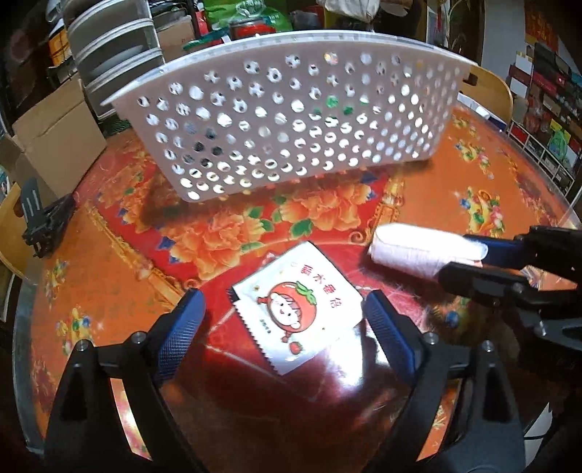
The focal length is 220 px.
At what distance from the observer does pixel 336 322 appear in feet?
0.391

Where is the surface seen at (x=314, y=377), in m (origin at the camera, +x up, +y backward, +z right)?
(-0.084, -0.106, 0.016)

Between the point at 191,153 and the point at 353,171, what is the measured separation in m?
0.144

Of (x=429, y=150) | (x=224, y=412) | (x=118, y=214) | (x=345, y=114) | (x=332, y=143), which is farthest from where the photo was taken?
(x=118, y=214)

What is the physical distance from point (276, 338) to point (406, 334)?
0.074 meters

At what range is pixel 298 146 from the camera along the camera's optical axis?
0.505 feet

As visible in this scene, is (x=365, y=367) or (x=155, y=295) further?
(x=155, y=295)

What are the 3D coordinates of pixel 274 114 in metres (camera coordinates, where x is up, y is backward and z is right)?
(0.072, -0.128, -0.007)

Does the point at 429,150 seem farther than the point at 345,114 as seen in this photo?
Yes

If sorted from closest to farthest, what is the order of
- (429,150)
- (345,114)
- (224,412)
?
(224,412)
(345,114)
(429,150)

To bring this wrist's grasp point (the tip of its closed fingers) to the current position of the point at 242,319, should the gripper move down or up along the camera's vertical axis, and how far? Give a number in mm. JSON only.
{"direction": "down", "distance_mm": 22}

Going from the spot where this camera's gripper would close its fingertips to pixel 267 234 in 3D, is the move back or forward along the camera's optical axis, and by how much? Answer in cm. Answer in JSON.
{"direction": "forward", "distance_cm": 4.0}

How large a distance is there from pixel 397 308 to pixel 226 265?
0.121 metres

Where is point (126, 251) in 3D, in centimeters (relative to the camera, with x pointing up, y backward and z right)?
(-2.1, -17.6, -15.4)

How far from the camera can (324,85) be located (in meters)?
0.114

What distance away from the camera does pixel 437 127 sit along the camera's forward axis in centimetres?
15.5

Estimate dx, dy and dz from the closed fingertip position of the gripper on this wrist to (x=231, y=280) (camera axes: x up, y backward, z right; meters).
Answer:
(0.000, -0.019, -0.038)

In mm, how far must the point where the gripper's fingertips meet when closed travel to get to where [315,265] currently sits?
24

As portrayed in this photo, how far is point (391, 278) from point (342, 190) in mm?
88

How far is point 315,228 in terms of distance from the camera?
0.552 feet

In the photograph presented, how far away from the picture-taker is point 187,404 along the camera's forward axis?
0.320 feet

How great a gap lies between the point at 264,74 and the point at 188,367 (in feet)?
0.599

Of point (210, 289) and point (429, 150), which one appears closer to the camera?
point (210, 289)

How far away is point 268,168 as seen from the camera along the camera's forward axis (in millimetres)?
167

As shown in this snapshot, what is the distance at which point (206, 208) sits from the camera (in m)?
0.196

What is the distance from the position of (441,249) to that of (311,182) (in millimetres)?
127

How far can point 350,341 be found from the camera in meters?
0.116
